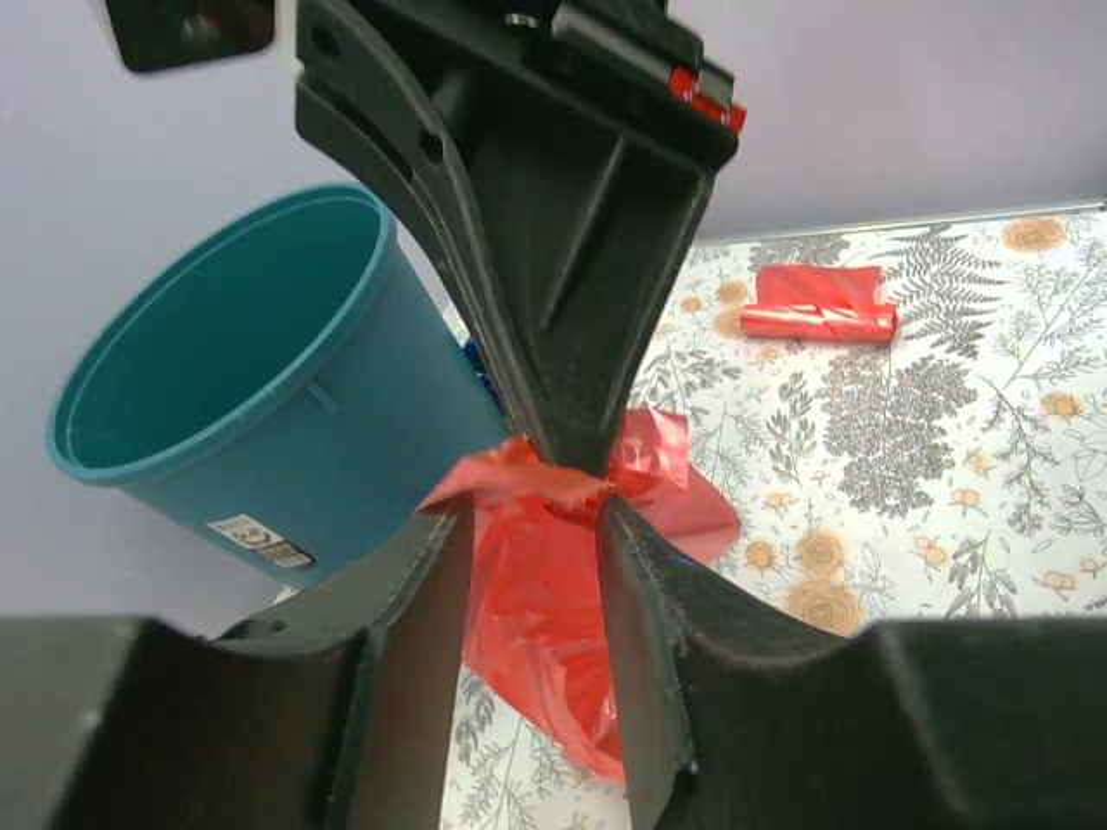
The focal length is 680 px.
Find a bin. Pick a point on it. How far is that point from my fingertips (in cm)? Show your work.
Where the fingertips would meet: pixel (533, 503), depth ≈ 14.9 cm
Bin: pixel (227, 363), depth ≈ 52.0 cm
Forward = object depth - fingertip depth = 52.0 - 14.9 = 37.1 cm
Right of the fingertips ≈ -23.9 cm
Down from the fingertips ≈ -6.2 cm
Total distance = sqrt(forward^2 + right^2 + down^2) = sqrt(37.1^2 + (-23.9)^2 + (-6.2)^2) = 44.6 cm
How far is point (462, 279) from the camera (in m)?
0.16
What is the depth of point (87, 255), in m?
0.51
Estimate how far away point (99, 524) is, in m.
0.52
